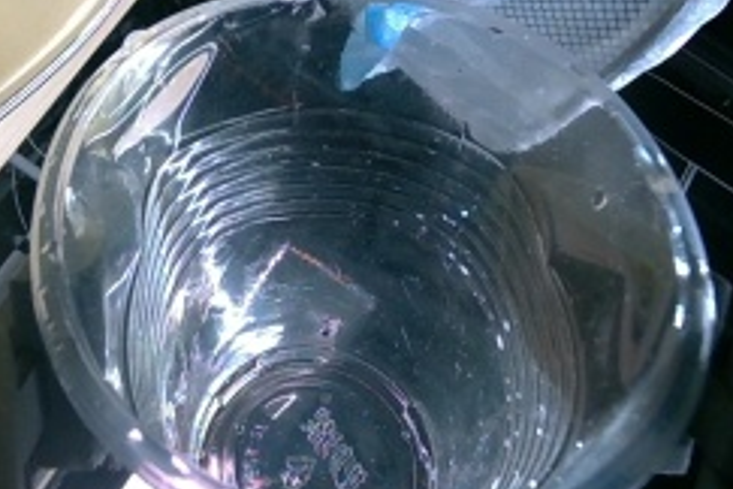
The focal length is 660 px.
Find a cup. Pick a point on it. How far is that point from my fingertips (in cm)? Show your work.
Where the fingertips would meet: pixel (325, 206), depth ≈ 11.2 cm
Cup: pixel (375, 291), depth ≈ 16.0 cm
Forward = object depth - fingertip depth = 16.0 - 11.2 = 4.8 cm
Right of the fingertips ≈ 1.6 cm
Down from the fingertips ≈ 2.3 cm
Total distance = √(forward² + right² + down²) = √(4.8² + 1.6² + 2.3²) = 5.6 cm
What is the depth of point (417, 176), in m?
0.14
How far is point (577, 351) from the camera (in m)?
0.10
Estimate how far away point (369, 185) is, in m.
0.15
